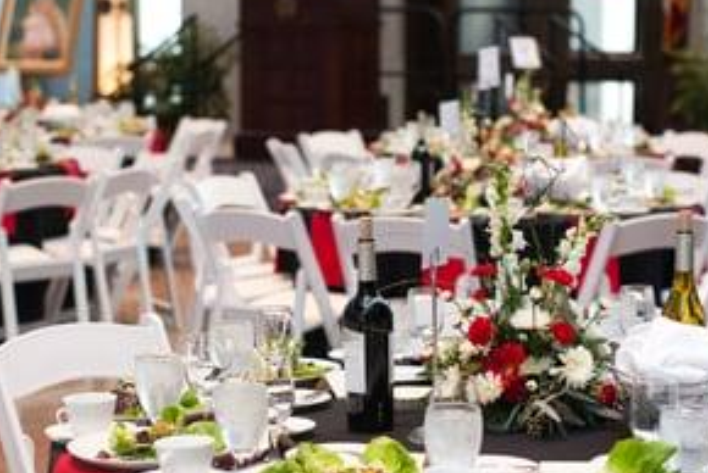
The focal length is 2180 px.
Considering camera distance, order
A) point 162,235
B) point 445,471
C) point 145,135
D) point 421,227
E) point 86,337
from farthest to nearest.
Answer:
point 145,135
point 162,235
point 421,227
point 86,337
point 445,471

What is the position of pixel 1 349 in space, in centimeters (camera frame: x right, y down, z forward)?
(-71, 23, 442)

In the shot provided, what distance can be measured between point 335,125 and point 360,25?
2.59ft

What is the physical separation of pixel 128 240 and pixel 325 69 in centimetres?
689

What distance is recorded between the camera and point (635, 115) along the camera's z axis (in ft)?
60.1

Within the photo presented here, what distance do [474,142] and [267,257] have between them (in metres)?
1.39

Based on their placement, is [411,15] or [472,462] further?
[411,15]

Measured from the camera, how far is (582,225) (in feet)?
13.4

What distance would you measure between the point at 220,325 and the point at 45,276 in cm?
535

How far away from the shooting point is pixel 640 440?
139 inches

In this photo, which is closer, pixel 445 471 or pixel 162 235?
pixel 445 471

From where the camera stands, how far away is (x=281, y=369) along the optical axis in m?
4.21

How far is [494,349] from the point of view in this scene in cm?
394

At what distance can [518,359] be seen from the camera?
3937 millimetres

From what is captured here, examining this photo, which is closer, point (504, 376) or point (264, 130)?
point (504, 376)

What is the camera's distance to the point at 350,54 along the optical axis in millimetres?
16772

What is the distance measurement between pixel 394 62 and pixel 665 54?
234 centimetres

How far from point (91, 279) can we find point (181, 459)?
7.91 meters

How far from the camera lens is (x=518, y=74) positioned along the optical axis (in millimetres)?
17285

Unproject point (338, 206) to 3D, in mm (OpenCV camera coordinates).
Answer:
(-60, -116, 8285)

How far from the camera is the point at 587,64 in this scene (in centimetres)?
1850

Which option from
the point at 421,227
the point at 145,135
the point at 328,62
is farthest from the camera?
the point at 328,62

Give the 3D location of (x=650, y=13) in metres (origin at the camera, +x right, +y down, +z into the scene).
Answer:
(2.49, -1.88, 18.34)
